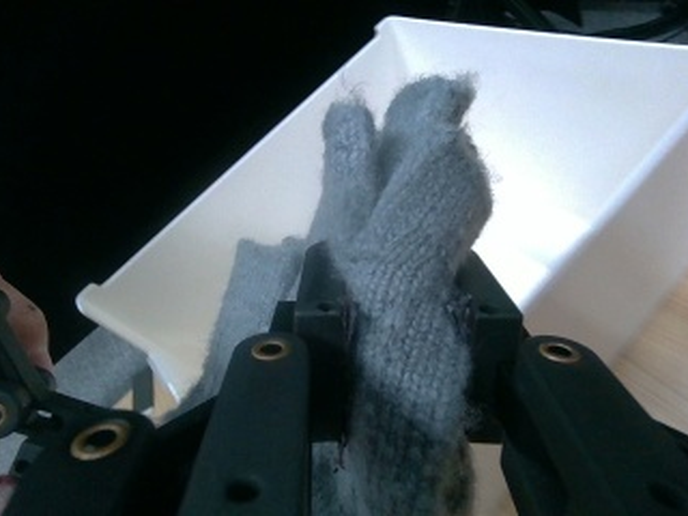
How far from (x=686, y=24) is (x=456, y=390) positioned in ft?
5.216

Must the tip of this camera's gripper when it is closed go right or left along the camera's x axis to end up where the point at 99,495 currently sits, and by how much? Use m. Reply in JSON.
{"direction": "left", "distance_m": 0.033}

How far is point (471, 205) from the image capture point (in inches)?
3.62

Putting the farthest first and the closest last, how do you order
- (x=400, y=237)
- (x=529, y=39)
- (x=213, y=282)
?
1. (x=213, y=282)
2. (x=529, y=39)
3. (x=400, y=237)

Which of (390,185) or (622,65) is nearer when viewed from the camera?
(390,185)

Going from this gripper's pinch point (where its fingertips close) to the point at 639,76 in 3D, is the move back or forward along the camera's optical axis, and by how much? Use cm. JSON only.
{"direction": "forward", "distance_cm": 11.2}

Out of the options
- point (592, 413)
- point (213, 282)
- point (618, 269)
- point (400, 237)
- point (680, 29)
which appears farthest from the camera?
point (680, 29)

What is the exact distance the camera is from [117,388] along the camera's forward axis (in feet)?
4.366

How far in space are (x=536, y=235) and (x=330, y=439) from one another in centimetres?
30.5

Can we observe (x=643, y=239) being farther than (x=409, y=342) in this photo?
Yes

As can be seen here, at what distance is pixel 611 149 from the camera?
0.886ft

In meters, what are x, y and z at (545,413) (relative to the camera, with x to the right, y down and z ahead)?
(0.026, 0.020, 0.061)

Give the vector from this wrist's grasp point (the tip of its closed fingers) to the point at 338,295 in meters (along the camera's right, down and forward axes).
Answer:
(-0.009, 0.000, -0.031)

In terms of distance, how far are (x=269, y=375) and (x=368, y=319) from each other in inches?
0.83

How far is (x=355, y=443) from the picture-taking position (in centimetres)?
7.7

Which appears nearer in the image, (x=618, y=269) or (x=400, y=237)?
(x=400, y=237)

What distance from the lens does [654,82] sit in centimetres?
22.1

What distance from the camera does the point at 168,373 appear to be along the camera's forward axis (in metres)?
0.303

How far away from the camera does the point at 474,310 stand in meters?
0.077

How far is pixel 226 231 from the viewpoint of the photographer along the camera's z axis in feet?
1.046

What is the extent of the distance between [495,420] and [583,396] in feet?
0.071

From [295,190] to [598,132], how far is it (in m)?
0.196

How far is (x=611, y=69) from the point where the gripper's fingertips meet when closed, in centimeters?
20.3

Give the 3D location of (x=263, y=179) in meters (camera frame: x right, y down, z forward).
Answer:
(-0.055, -0.054, 0.319)

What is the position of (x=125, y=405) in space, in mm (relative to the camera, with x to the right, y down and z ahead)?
(-195, 132, 415)

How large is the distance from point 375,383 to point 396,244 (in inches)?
0.99

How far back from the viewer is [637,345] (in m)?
0.276
